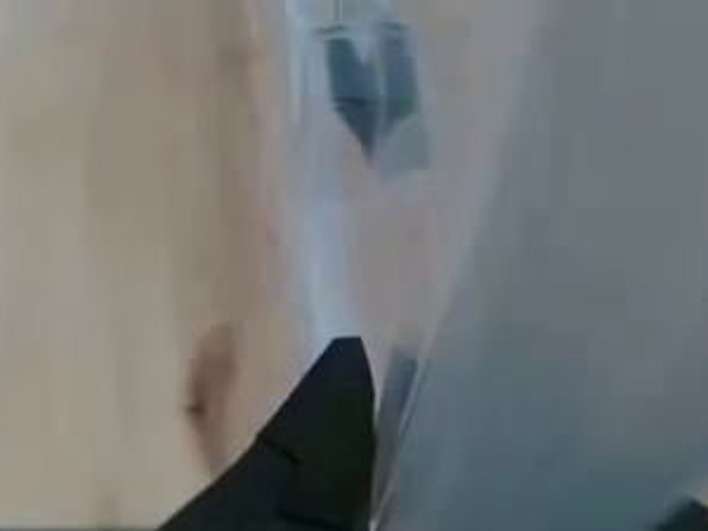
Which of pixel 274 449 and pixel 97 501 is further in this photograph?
pixel 97 501

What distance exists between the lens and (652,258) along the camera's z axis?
0.189 metres

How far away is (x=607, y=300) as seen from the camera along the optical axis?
187 millimetres

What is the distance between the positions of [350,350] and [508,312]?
10.1cm

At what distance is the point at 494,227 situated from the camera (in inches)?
8.10

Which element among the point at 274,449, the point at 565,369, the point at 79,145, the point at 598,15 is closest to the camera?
the point at 274,449

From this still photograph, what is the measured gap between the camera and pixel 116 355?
22.3 centimetres

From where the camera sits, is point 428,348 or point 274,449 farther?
point 428,348

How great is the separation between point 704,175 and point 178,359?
14.8cm

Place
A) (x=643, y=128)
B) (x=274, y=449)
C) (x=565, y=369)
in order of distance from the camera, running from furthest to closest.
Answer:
(x=643, y=128)
(x=565, y=369)
(x=274, y=449)

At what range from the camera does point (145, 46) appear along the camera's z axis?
0.292 m

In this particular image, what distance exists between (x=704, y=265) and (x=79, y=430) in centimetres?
16.9

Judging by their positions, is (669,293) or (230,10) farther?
(230,10)

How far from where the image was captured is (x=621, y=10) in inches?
9.04

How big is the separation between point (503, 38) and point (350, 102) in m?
0.051

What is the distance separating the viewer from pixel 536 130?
0.710 ft

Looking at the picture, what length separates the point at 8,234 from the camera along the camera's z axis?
0.263 metres

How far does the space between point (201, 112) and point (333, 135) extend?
5.5 cm

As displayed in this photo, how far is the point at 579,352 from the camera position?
0.183 m

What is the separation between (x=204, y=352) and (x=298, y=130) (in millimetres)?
78

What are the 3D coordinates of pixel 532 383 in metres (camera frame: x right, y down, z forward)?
(0.042, 0.028, 0.183)

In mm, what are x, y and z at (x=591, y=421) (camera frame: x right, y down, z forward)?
(53, 35, 175)

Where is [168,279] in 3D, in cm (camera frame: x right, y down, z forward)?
(-5.7, 0.4, 23.1)
